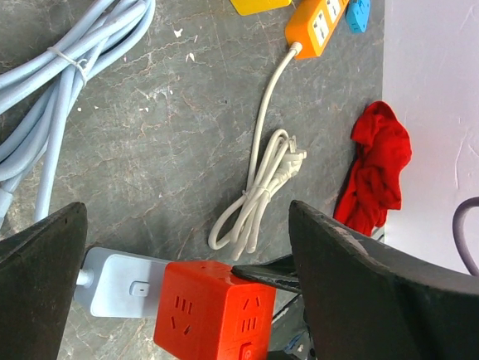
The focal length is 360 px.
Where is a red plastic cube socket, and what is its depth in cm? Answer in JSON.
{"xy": [215, 306], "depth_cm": 22.0}
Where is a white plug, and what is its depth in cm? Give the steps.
Position in the image: (119, 279)
Edge pixels: (113, 317), (126, 253)
Size in pixels = sqrt((126 - 113)^2 + (317 - 253)^2) = 65 px
Real size: about 4.5 cm
Depth = focal length * real size / size in pixels = 360 * 4.5 / 65 = 24.9 cm
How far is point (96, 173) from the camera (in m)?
0.263
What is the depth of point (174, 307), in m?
0.240
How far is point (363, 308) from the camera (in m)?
0.084
